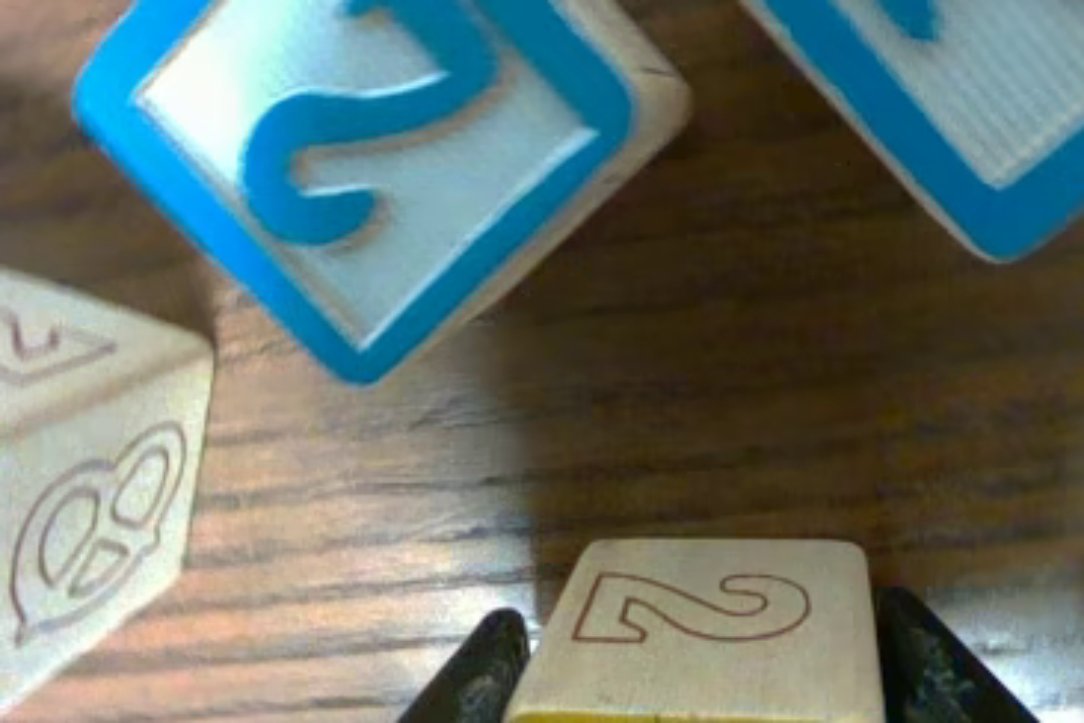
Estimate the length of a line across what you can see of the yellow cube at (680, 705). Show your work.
Physical span ≈ 2.9 cm
Edges: (510, 705), (881, 705)
Apparent span = 881 - 510 = 371 px
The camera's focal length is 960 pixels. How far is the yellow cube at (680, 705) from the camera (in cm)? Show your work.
Depth = focal length · physical span / apparent span = 960 · 2.9 / 371 = 7.5 cm
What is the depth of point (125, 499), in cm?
9.3
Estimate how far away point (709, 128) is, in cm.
9.0
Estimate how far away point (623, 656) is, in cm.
8.2
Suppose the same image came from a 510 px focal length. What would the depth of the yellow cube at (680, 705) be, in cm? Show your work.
Depth = focal length · physical span / apparent span = 510 · 2.9 / 371 = 4.0 cm
